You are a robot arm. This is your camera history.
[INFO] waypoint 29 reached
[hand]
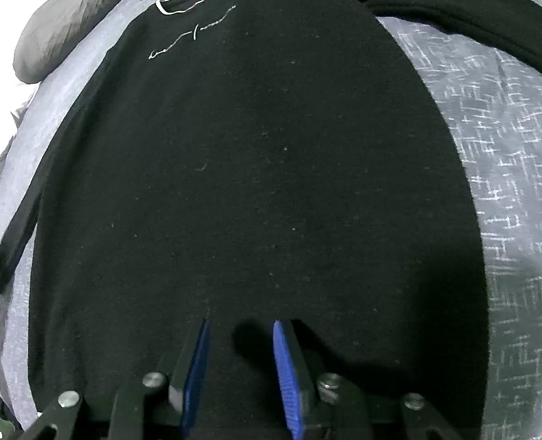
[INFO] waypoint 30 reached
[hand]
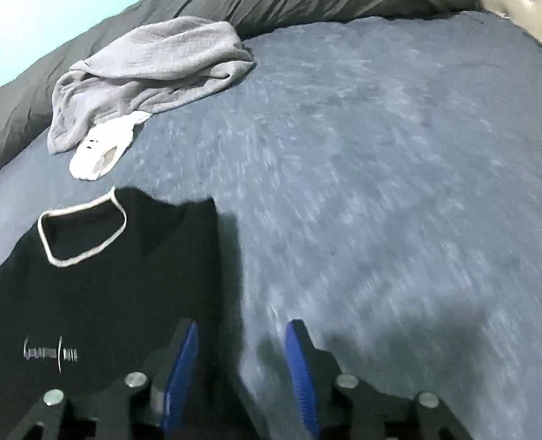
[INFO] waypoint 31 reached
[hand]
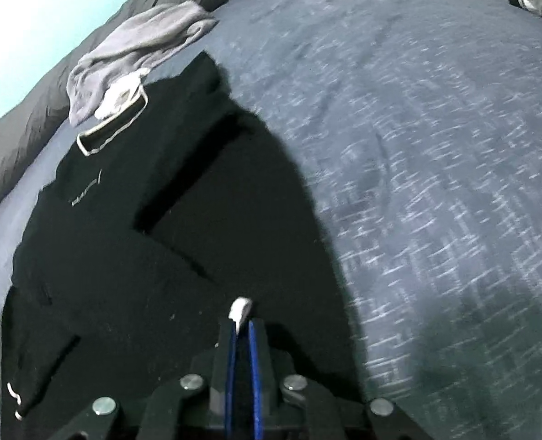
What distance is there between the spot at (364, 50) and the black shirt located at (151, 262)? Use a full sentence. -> Measured in 3D, the distance from the spot at (364, 50) to the black shirt located at (151, 262) is 10.3 in.
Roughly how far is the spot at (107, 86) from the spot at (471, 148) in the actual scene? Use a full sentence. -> A string stretched from the spot at (107, 86) to the spot at (471, 148) would measure 26.6 in.
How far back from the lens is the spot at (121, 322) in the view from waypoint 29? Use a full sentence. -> The spot at (121, 322) in the view from waypoint 29 is at a depth of 6.8 in.
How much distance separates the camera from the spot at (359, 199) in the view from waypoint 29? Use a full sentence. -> Relative to the camera, the spot at (359, 199) in the view from waypoint 29 sits at a depth of 5.2 in.
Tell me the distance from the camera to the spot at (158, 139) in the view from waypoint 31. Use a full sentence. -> The range from the camera to the spot at (158, 139) in the view from waypoint 31 is 9.2 in.
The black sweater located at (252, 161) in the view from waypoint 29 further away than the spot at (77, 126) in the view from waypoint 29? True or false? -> false
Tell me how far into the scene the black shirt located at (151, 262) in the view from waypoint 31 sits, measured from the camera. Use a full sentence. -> The photo places the black shirt located at (151, 262) in the view from waypoint 31 at a depth of 6.3 in.
